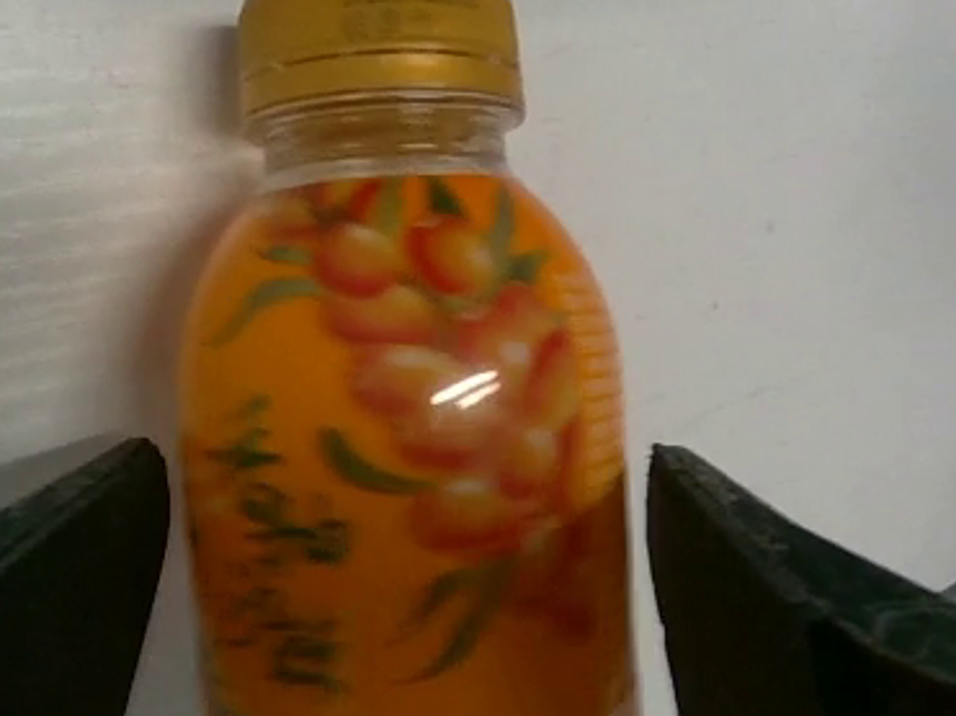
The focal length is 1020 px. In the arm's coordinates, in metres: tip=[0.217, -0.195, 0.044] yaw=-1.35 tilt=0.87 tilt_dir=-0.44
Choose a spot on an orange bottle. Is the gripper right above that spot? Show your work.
Orange bottle: pixel (403, 433)
Where the gripper would land: (402, 465)
Gap right in the picture ≈ -0.016 m
Gap up in the picture ≈ 0.015 m
Picture right, in the arm's axes = (cos(yaw), sin(yaw)) = (cos(-1.35), sin(-1.35)) = (0.219, -0.976)
Picture up, in the arm's axes = (-sin(yaw), cos(yaw)) = (0.976, 0.219)
Move = gap right × picture right + gap up × picture up = -0.016 × (0.219, -0.976) + 0.015 × (0.976, 0.219) = (0.011, 0.019) m
Goal = tip + move = (0.217, -0.195) + (0.011, 0.019) = (0.228, -0.176) m
Length of the move = √(0.011² + 0.019²) = 0.022 m
Lined up (within 0.02 m)? 0.022 ≥ 0.02, so no
